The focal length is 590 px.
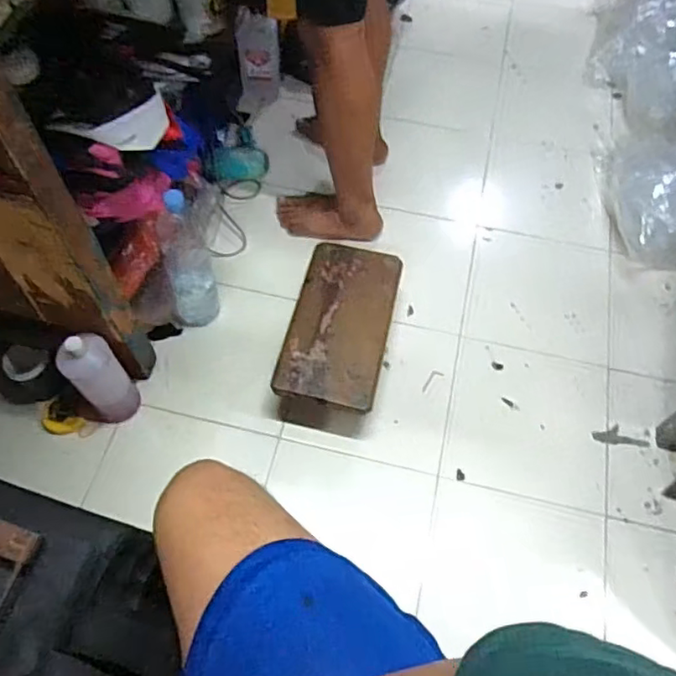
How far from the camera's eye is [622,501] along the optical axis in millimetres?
1072

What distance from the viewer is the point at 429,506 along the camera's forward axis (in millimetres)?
1052

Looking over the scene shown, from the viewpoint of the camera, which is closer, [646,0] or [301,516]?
[301,516]

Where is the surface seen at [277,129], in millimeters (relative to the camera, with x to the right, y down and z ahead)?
(-156, -534, 1507)

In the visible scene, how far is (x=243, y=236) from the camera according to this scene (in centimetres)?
133.4

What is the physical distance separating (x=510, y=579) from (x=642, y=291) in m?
0.73

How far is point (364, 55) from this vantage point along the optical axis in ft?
3.51

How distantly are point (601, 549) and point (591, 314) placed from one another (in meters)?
0.50

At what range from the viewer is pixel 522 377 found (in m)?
1.20

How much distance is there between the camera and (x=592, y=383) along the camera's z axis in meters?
1.20

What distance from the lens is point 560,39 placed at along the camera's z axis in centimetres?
184.7

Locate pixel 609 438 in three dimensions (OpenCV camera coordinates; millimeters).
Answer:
(521, 192, 1128)

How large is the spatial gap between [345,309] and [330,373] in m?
0.14

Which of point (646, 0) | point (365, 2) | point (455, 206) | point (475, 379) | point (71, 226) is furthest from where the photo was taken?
point (646, 0)

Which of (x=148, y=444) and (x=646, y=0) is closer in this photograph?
(x=148, y=444)

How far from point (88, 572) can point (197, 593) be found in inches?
4.48

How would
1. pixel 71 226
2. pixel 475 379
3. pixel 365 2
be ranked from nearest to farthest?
pixel 71 226 < pixel 365 2 < pixel 475 379

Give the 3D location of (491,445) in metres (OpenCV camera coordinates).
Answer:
(0.290, 0.204, 1.115)

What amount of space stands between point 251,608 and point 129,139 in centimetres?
65.4

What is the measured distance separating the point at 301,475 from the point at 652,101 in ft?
4.44

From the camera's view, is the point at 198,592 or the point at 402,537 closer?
the point at 198,592

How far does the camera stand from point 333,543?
3.298ft

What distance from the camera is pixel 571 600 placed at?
986 mm
